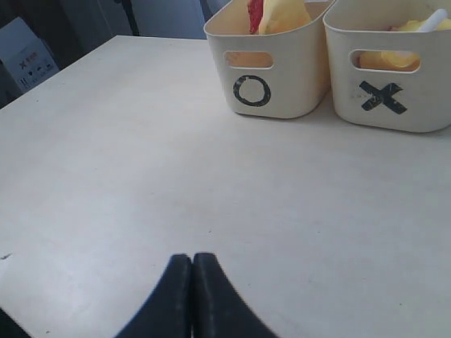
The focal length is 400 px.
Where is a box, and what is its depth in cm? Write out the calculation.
Location: (22, 52)
Edges: (5, 67), (42, 40)
Span in the image = √((42 − 5)² + (67 − 40)²) = 46 px
Real span ≈ 20.3 cm
Distance from the camera = focal length × real span ÷ span in the image = 400 × 20.3 ÷ 46 = 176.5 cm
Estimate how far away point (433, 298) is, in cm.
35.3
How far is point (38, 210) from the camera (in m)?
0.613
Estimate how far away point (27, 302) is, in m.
0.479
